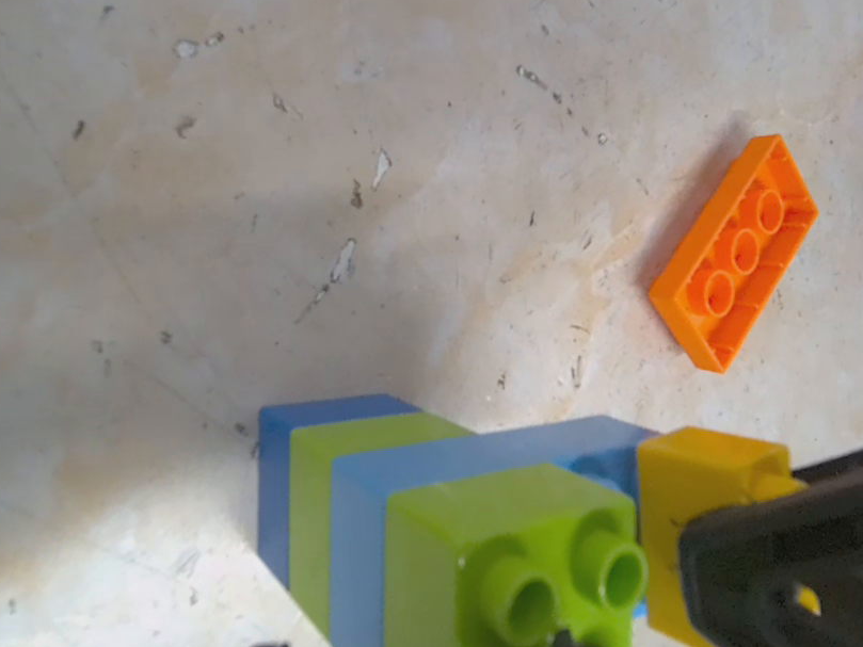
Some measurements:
Query: Depth reading at the orange oblong plastic brick seen at (714, 289)? Roughly is fine.
Result: 211 mm
Query: how long the orange oblong plastic brick seen at (714, 289) is? Roughly is fine.
Result: 66 mm
Query: Distance of the blue brick seen at (287, 418) from the lens? Roughly is fine.
Result: 141 mm
